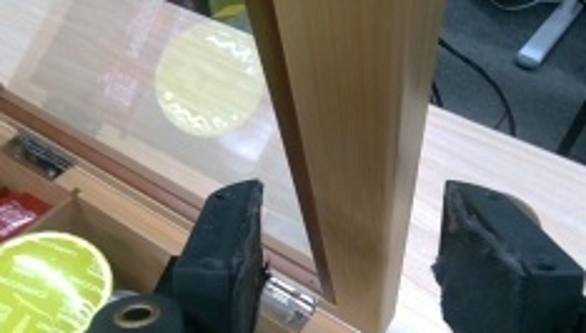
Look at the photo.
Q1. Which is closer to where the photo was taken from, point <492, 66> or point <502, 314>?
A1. point <502, 314>

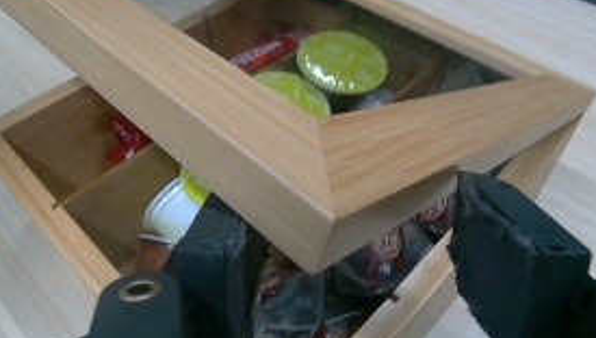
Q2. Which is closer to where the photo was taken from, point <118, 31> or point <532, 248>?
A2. point <532, 248>

